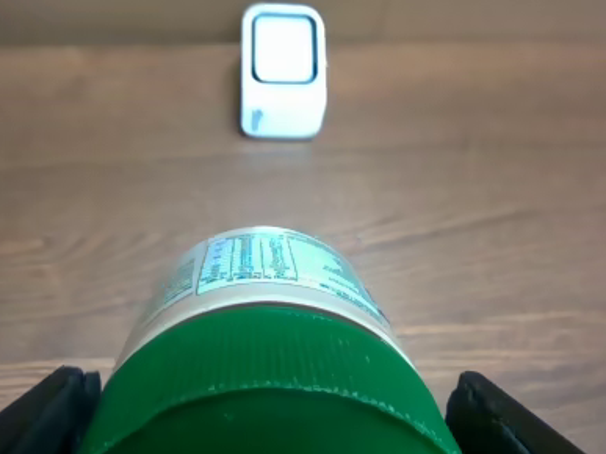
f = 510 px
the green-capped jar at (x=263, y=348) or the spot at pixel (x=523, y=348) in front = green-capped jar at (x=263, y=348)
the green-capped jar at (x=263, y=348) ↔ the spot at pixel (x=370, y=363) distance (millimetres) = 17
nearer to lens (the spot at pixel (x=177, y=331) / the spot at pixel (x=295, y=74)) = spot at pixel (x=177, y=331)
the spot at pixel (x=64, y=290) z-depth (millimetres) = 479
